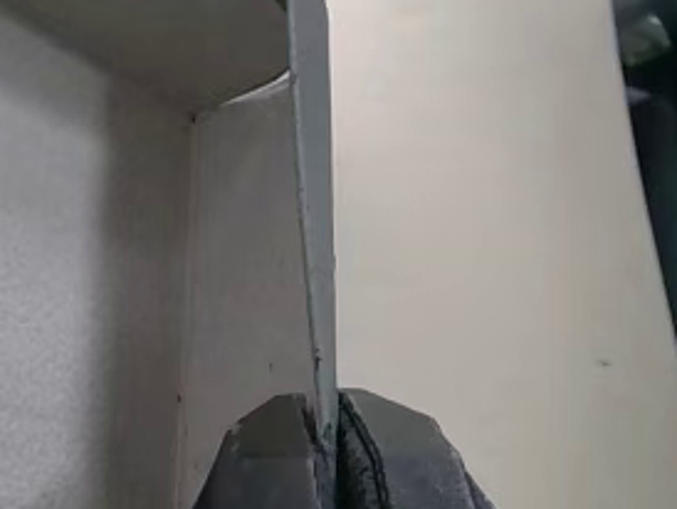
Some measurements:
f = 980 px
- Find the depth of the surface at x=156, y=112. Give it in millimeters. Reply in plain English.
- Roughly 144 millimetres from the viewpoint.
- Checking: how far is the surface at x=517, y=213 from my camera right now (millimeters)? Reply in plain English.
- The camera is 151 millimetres from the surface at x=517, y=213.
- Tell me the distance from the camera to the surface at x=176, y=154. Give it in millimeters. Reply in plain English.
- I'd say 143 millimetres.
- Compute the depth difference, the surface at x=601, y=292 minus the surface at x=181, y=285. Give it in millimeters. Reply in plain English.
- 21 millimetres behind.
